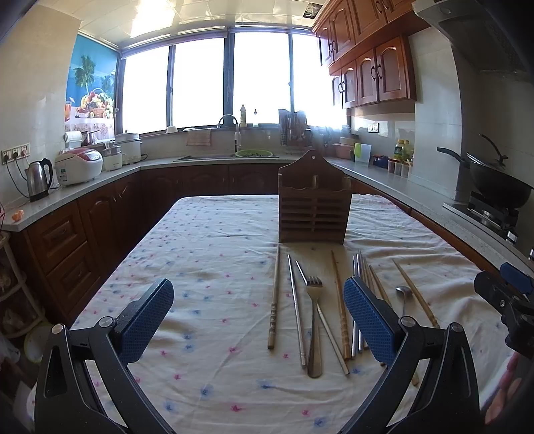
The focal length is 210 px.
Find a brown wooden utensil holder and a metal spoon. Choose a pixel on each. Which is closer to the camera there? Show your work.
Brown wooden utensil holder: pixel (314, 207), depth: about 38.4 cm
Metal spoon: pixel (406, 294), depth: about 24.5 cm
Compare the depths: 24.5 < 38.4
Closer: metal spoon
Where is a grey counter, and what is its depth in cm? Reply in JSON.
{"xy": [109, 178], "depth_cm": 101.1}
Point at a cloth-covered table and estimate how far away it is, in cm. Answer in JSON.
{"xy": [207, 254], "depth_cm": 37.1}
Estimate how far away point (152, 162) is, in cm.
155.5
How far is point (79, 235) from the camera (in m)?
0.749
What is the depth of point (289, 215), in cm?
39.5
